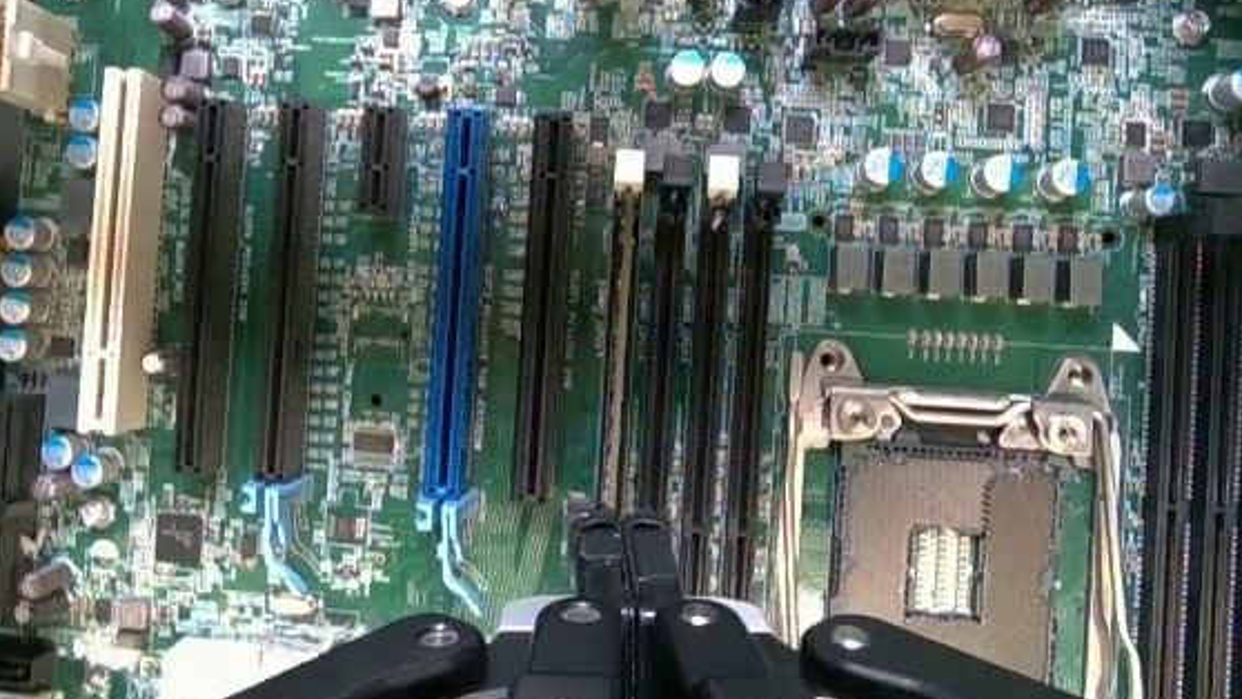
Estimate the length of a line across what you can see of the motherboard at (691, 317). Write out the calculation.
True size ≈ 26.9 cm
Endpoints: (5, 353), (1148, 294)
Size in pixels = √((1148 − 5)² + (353 − 294)²) = 1145 px
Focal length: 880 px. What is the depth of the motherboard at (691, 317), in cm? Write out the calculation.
Depth = focal length × true size / size in pixels = 880 × 26.9 / 1145 = 20.7 cm
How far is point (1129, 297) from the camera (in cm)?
19.9
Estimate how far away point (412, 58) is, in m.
0.213
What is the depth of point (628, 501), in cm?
20.4
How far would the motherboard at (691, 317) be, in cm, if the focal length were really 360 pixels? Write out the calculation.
Depth = focal length × true size / size in pixels = 360 × 26.9 / 1145 = 8.5 cm
